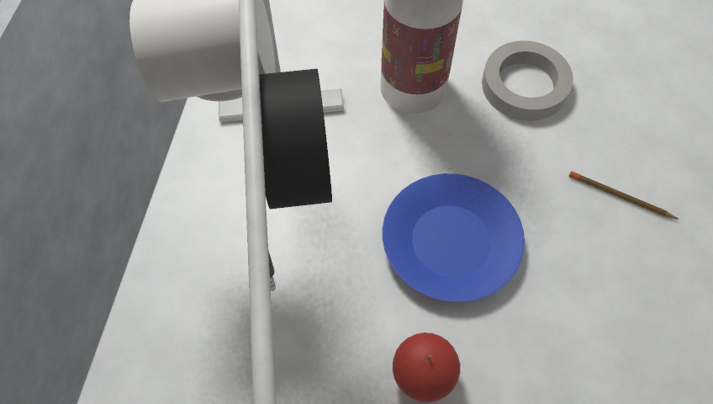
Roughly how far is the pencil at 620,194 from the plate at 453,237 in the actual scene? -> 21.0 cm.
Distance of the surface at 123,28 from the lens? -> 91.9 cm.
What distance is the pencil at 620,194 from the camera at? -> 79.0 cm.
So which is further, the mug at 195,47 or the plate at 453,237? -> The plate.
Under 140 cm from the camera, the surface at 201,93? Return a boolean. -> True
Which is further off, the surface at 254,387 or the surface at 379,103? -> The surface at 379,103.
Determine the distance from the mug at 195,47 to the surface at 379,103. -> 38.1 cm.
